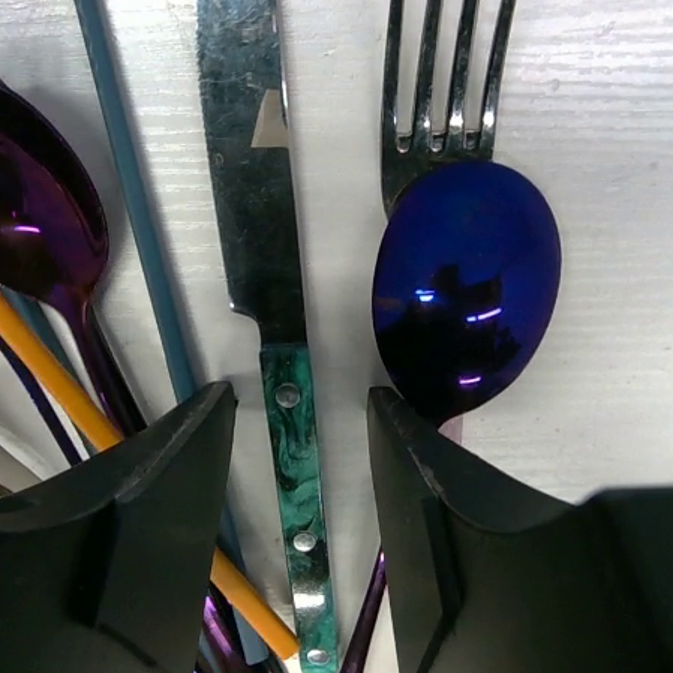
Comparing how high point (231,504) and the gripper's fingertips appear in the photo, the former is lower.
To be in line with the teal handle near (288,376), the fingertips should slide 0.3 centimetres to the left.
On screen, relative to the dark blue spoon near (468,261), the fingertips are lower.
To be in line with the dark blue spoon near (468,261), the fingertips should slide 3.5 centimetres to the right.
